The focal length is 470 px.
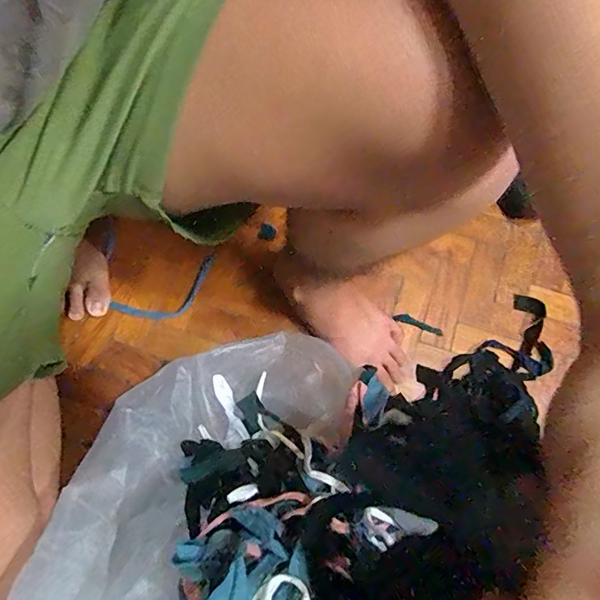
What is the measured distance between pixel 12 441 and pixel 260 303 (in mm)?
357

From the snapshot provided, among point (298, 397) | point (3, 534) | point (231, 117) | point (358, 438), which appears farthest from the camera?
point (298, 397)

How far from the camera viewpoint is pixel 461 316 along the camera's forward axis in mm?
683

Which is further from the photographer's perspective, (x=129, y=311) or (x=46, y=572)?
(x=129, y=311)

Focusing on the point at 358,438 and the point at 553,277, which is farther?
the point at 553,277

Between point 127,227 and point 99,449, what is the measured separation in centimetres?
36.0

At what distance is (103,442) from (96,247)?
30.3cm

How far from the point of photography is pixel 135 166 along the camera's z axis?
0.34 metres

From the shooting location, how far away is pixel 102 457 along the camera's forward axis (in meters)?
0.44

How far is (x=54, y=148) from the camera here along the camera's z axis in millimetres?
335

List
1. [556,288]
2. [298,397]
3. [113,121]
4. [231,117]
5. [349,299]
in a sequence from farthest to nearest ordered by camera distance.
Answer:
[556,288]
[349,299]
[298,397]
[113,121]
[231,117]

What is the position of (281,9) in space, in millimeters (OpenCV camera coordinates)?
(-9, -151, 244)

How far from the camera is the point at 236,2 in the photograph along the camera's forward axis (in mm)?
254

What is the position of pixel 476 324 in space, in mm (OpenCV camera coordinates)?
(256, 35, 679)

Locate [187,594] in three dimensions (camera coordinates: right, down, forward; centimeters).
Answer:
(-8.7, 22.7, 36.2)

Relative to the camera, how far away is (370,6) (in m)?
0.22

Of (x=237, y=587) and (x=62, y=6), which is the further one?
(x=237, y=587)

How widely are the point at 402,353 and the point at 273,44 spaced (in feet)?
1.56

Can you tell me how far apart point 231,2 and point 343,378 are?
35.5 cm

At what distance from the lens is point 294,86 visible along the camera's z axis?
0.793 ft

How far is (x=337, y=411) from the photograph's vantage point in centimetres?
49.5

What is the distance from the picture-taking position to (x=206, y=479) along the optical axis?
1.423 feet

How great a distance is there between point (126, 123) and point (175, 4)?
0.08 meters
